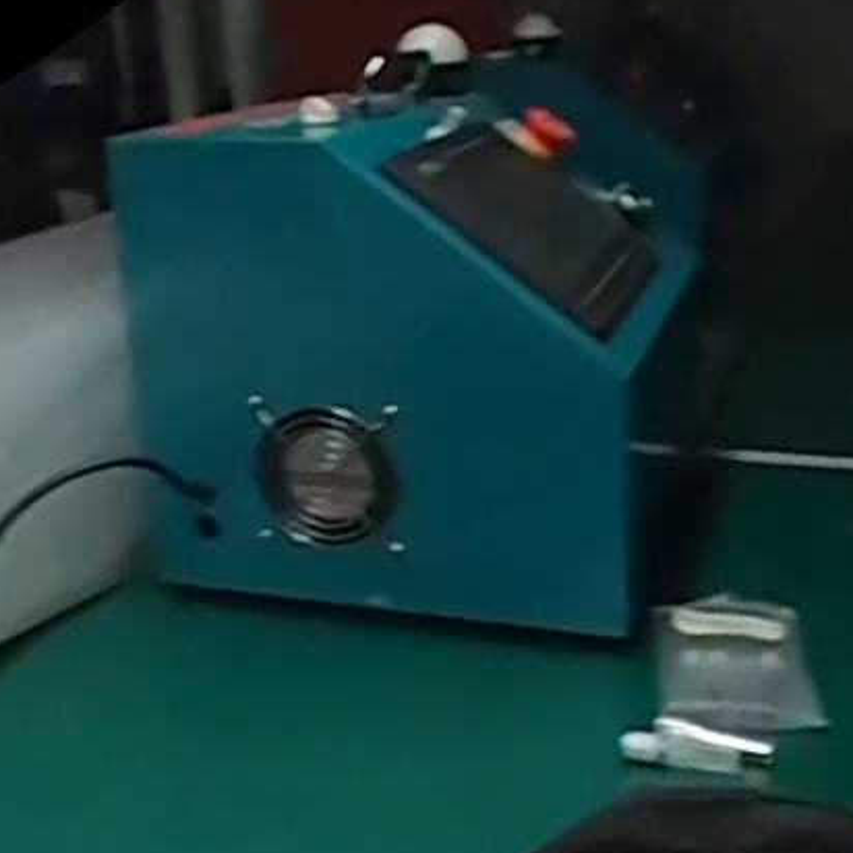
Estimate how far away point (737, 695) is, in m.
0.631
